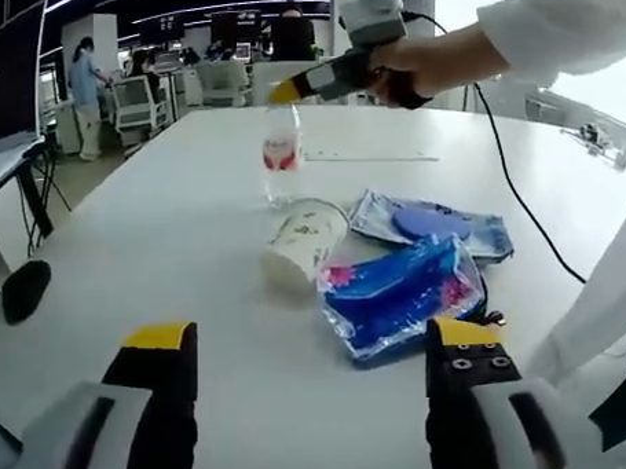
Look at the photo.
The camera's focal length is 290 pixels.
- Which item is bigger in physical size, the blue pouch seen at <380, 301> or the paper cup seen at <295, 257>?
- the blue pouch
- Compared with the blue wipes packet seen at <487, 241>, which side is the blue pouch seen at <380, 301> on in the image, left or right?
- left
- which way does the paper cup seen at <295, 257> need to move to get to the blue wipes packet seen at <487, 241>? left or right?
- right
